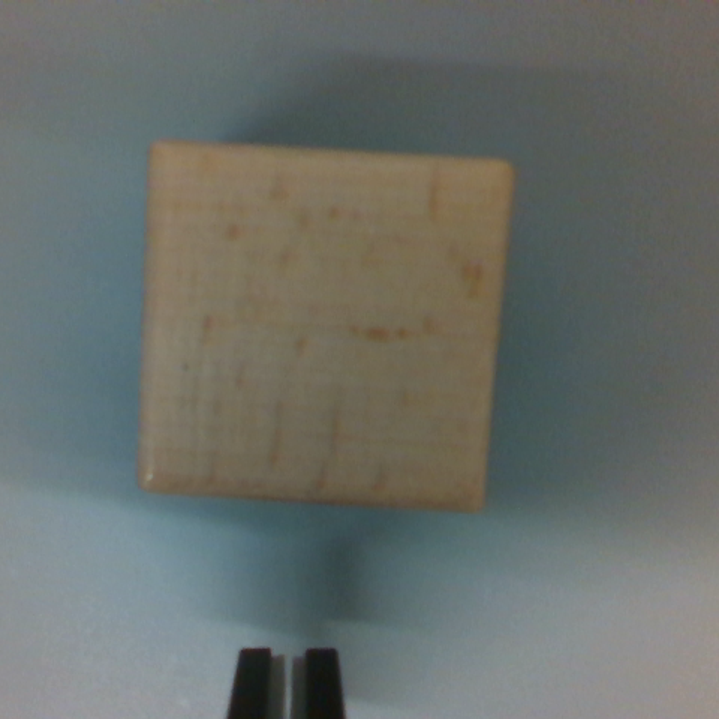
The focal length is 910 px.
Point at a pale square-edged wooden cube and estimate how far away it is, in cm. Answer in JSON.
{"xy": [322, 283], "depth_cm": 11.3}
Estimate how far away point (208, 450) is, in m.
0.115
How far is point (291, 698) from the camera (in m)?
0.131
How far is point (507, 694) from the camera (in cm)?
16.2
